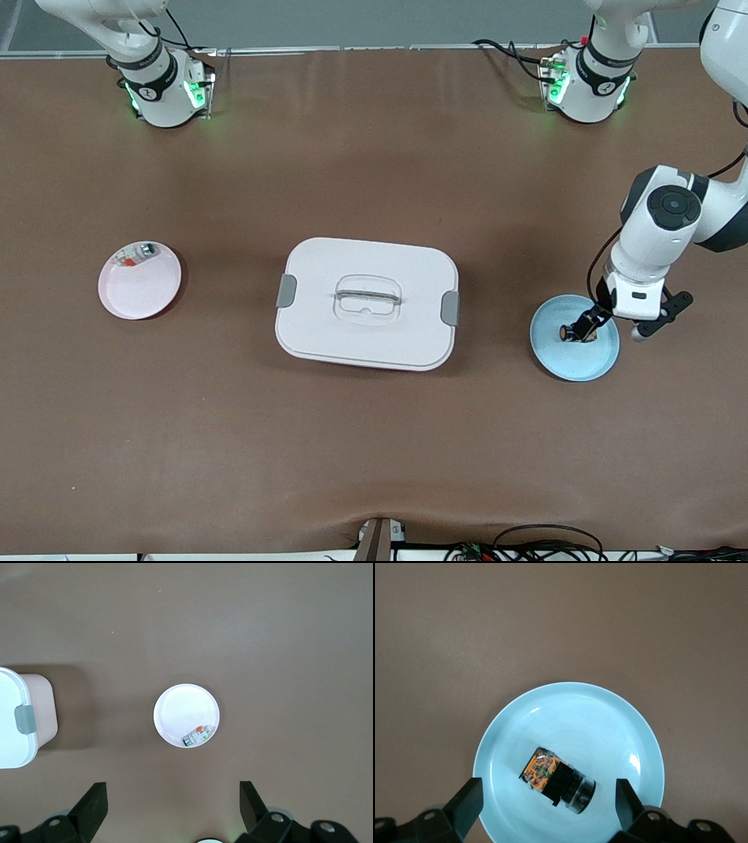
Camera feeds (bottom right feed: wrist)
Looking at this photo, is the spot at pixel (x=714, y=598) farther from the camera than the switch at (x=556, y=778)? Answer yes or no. Yes
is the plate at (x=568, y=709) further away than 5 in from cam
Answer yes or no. Yes
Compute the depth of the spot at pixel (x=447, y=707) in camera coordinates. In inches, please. 9.2
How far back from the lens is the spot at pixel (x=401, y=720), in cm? 22.9
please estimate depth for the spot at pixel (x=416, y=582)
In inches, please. 9.5
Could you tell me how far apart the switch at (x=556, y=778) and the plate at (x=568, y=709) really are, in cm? 7.1
